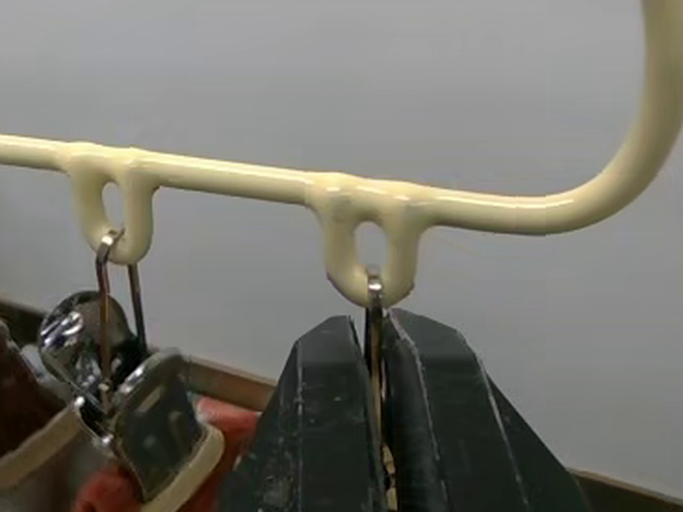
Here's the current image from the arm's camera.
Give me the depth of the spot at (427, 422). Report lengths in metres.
0.075

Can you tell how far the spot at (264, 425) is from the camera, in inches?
3.0

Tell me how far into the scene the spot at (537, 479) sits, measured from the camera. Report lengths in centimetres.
6.9

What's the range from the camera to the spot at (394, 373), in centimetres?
8.8

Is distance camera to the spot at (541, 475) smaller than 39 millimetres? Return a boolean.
False

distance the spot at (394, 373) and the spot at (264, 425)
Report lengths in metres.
0.019

